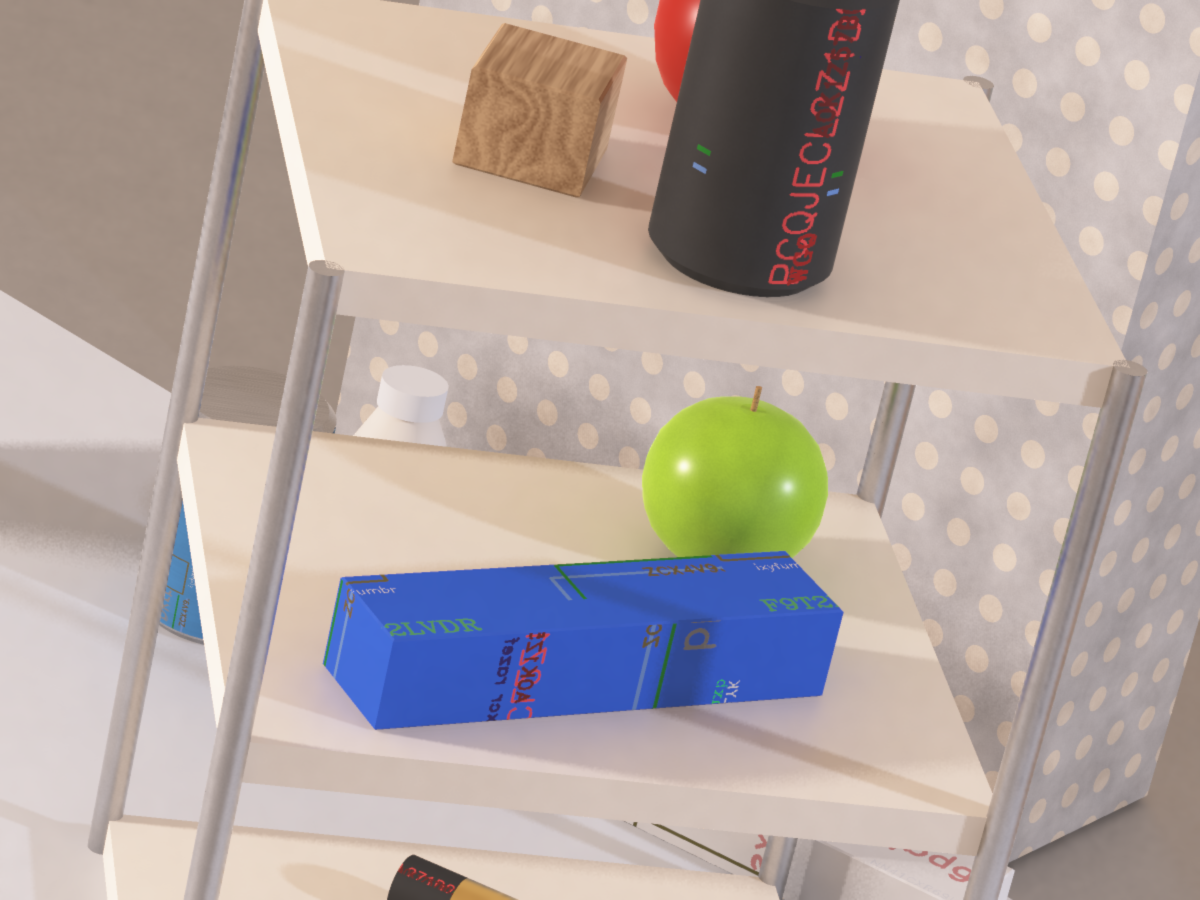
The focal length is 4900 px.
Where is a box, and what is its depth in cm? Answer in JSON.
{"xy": [579, 638], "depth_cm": 178.7}
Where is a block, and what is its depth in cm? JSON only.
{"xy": [539, 110], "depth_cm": 174.2}
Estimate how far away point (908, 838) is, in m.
1.799
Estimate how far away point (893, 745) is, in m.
1.835
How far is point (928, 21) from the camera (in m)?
3.528
